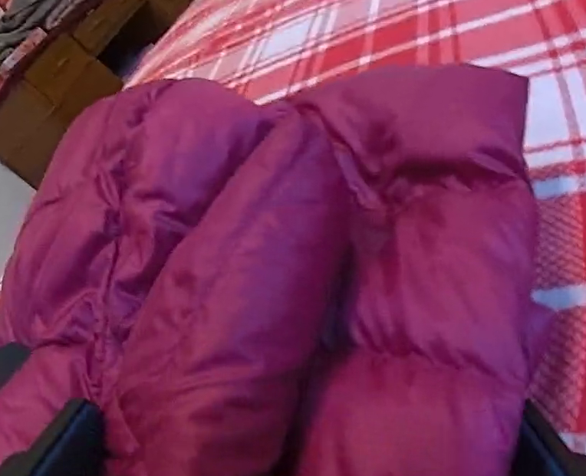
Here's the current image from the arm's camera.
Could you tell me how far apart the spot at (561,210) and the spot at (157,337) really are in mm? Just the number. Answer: 126
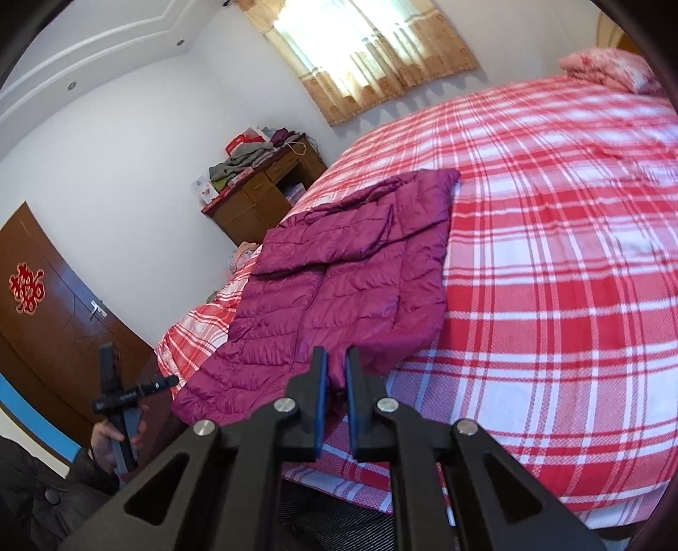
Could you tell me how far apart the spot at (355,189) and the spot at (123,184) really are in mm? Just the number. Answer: 2003
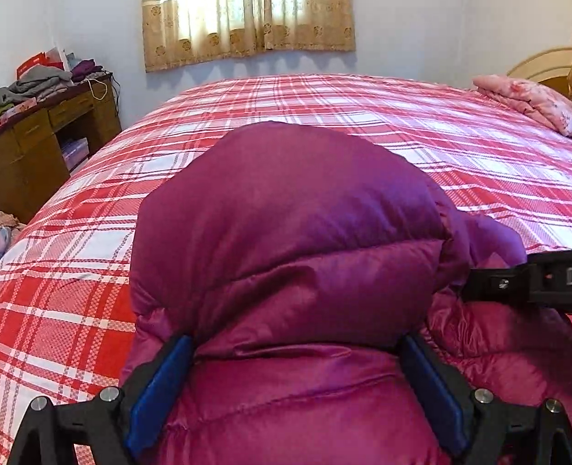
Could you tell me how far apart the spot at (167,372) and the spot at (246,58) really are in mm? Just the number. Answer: 2164
